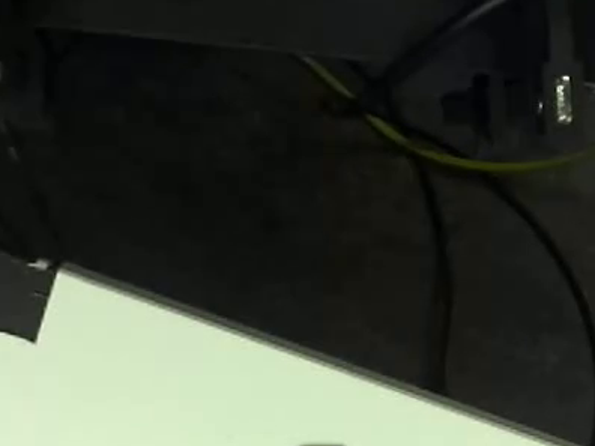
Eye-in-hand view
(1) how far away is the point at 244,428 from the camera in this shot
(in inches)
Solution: Its depth is about 19.8 inches.
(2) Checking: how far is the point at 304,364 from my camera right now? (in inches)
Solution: Somewhere near 19.8 inches.
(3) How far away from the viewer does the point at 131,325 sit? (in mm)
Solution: Approximately 497 millimetres.
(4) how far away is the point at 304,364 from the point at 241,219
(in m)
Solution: About 0.797 metres, straight-line.
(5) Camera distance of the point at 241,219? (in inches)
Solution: Its depth is about 50.9 inches.
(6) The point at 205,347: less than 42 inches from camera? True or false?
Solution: True
